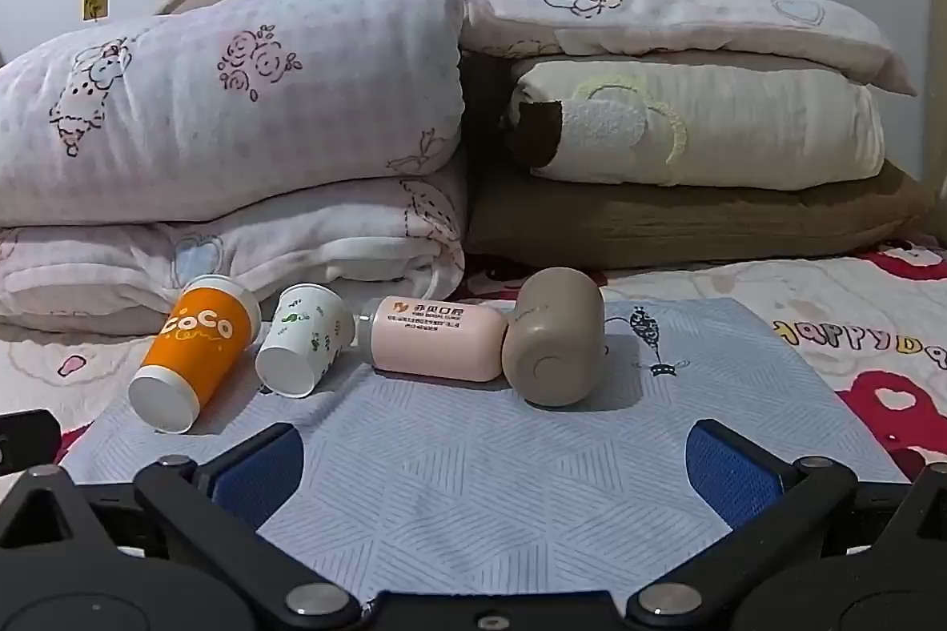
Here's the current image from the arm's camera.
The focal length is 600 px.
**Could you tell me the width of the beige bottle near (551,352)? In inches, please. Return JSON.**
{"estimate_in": 2.7}

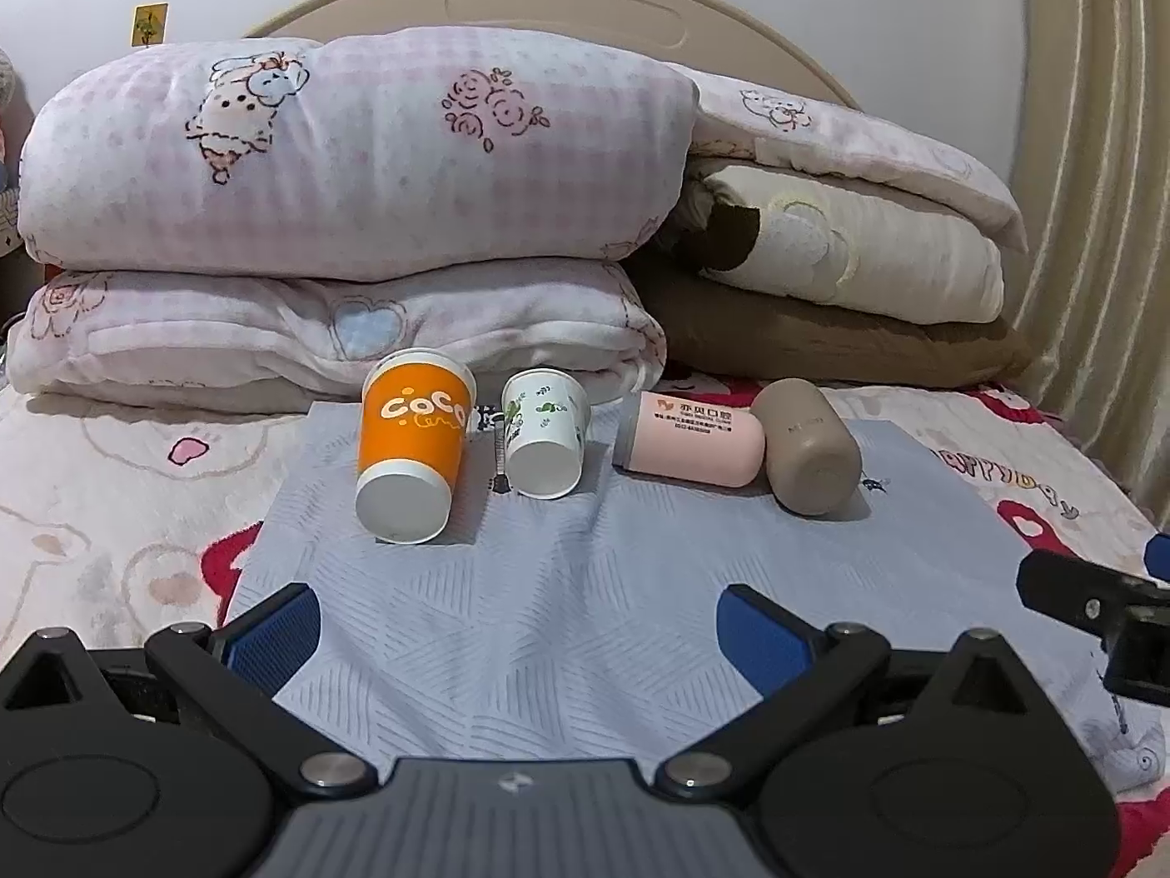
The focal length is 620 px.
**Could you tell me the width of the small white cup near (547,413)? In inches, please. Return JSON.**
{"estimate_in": 2.2}

